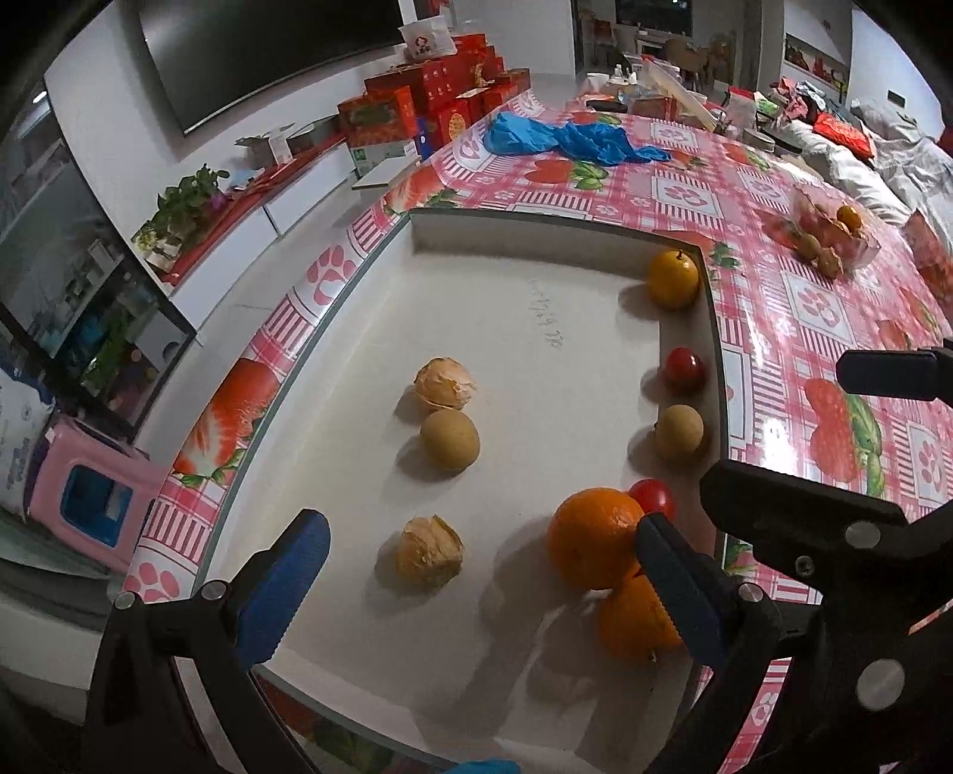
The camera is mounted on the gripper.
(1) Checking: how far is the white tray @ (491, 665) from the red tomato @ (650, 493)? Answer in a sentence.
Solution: distance from the white tray @ (491, 665) to the red tomato @ (650, 493) is roughly 9.6 cm
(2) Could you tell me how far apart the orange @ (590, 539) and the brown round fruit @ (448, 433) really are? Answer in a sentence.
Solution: Taking depth into account, the orange @ (590, 539) and the brown round fruit @ (448, 433) are 7.2 cm apart.
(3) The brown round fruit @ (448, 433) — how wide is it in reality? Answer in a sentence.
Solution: To fit around the brown round fruit @ (448, 433), the fingers should spread 2.3 cm.
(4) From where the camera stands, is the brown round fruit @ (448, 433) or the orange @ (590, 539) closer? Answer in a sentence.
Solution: Depth-wise, of the brown round fruit @ (448, 433) and the orange @ (590, 539), the nearer is the orange.
